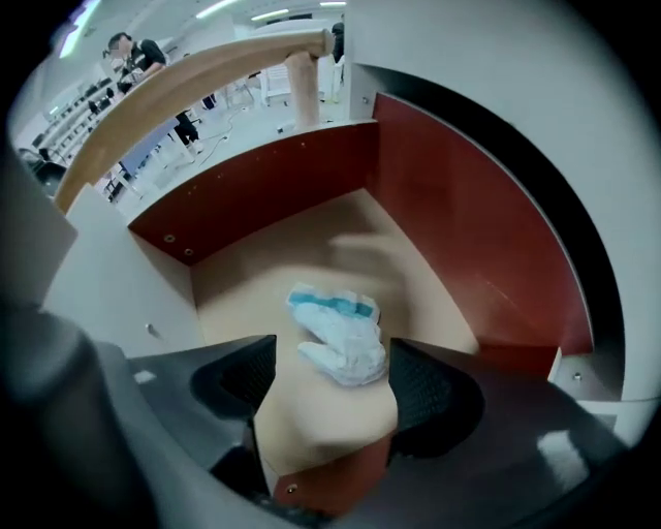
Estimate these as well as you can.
**Compute the depth of the surface at column 249, row 152 in camera coordinates. Answer in cm.**
roughly 10.3 cm

**farther from camera: the surface at column 258, row 218 than the surface at column 202, row 196? (Y/N)**
Y

**How far is the surface at column 381, row 200 from me, looking through this camera? Answer in cm.**
roughly 18.7 cm

**please estimate depth for the surface at column 271, row 237
Answer in cm.**
roughly 17.8 cm

**depth from camera for the surface at column 338, row 238
Answer in cm.**
roughly 17.7 cm

**Can you tell how far the surface at column 364, row 338 is from the camera? Answer in cm.**
roughly 10.3 cm

**Give the 3D distance separating the surface at column 202, row 196 and the surface at column 271, row 237. Answer in cm.**
roughly 8.5 cm

